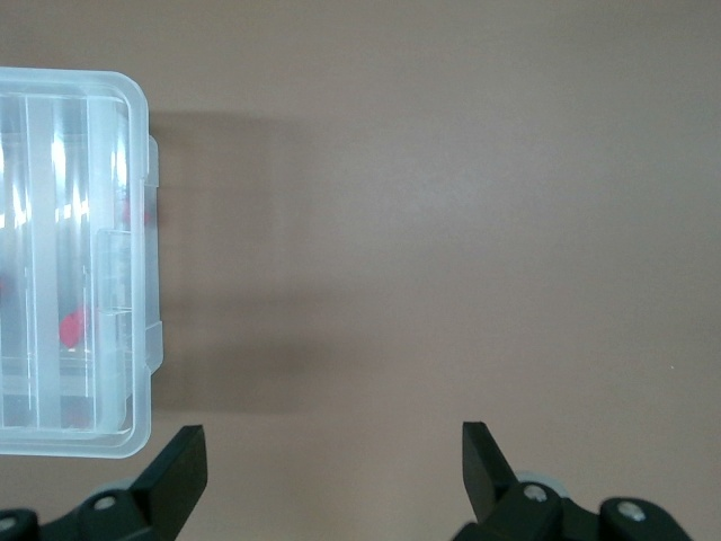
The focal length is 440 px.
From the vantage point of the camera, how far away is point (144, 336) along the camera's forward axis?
0.477m

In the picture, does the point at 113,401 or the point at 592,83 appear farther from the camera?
the point at 592,83

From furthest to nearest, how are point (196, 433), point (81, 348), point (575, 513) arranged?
point (81, 348) > point (196, 433) > point (575, 513)

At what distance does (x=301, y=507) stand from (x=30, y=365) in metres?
0.405

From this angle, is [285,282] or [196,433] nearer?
[196,433]

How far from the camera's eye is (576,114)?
0.590 m

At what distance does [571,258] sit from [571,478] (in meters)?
0.324

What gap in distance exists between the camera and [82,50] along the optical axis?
58.5cm

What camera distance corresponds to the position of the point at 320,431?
631 millimetres

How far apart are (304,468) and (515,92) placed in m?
0.607

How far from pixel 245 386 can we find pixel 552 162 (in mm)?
533

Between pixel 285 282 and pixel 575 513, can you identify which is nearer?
pixel 575 513

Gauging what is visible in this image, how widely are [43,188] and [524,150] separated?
1.907ft

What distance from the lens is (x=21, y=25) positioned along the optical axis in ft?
1.912

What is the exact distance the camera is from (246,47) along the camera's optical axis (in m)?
0.585

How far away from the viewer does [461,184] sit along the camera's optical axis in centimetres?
59.9

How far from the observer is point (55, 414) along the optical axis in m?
0.499

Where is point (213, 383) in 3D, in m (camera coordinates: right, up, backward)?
(-0.216, -0.160, -0.625)

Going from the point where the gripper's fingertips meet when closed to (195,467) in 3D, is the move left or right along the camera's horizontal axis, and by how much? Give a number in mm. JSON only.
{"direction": "left", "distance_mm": 44}

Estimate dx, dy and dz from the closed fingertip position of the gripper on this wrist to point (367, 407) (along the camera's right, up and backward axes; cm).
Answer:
(1.7, -13.5, -46.4)

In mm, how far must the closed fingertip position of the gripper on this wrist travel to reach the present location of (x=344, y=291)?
451

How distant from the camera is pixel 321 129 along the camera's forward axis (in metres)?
0.594

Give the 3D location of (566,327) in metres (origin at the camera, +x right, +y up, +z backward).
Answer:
(0.287, -0.078, -0.615)

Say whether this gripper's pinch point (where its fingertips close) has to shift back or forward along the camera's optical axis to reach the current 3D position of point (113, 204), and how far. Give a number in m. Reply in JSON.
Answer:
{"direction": "forward", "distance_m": 0.293}

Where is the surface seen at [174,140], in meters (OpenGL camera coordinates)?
(-0.260, 0.181, -0.596)

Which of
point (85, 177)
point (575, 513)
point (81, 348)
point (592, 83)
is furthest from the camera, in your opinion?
point (592, 83)

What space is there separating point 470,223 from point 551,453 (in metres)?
0.356
